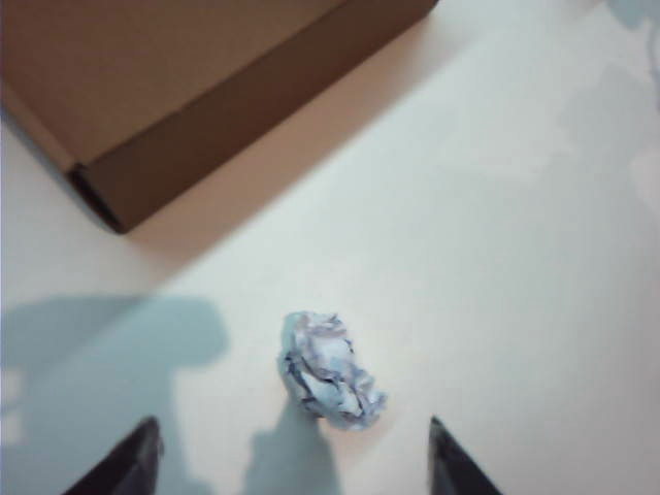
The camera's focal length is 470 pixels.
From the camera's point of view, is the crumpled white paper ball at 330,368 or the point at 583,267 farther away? the point at 583,267
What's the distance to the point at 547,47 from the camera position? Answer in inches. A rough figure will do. 11 in
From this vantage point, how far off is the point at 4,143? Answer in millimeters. 202 mm
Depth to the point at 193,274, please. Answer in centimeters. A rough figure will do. 20 cm
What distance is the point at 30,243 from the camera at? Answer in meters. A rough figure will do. 0.19 m
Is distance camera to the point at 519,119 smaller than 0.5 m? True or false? true
